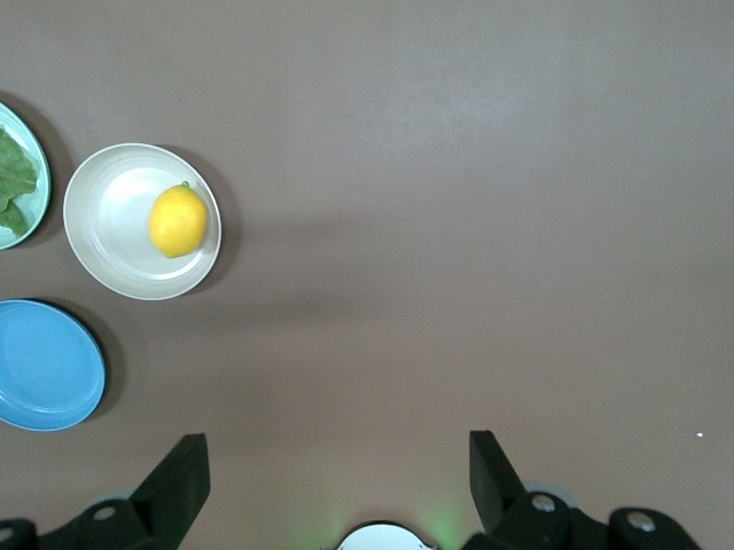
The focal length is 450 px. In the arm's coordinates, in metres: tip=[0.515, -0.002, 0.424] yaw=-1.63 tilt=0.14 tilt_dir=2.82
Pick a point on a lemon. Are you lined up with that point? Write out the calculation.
Lemon: pixel (177, 222)
Going straight down, the gripper lands at: (370, 240)
Offset right in the image: about -0.222 m
Offset up in the image: about 0.034 m
Image right, in the arm's axes = (cos(yaw), sin(yaw)) = (cos(-1.63), sin(-1.63)) = (-0.059, -0.998)
Image up, in the arm's axes = (-sin(yaw), cos(yaw)) = (0.998, -0.059)
Move = offset right * image right + offset up * image up = -0.222 * (-0.059, -0.998) + 0.034 * (0.998, -0.059) = (0.047, 0.220) m
Goal = tip + move = (0.515, -0.002) + (0.047, 0.220) = (0.562, 0.218) m
Distance to move = sqrt(0.047^2 + 0.220^2) = 0.225 m
Lined up (within 0.02 m)? 0.225 >= 0.02, so no
